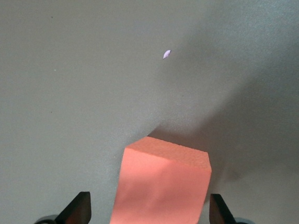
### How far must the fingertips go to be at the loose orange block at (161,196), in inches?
roughly 1.4 inches

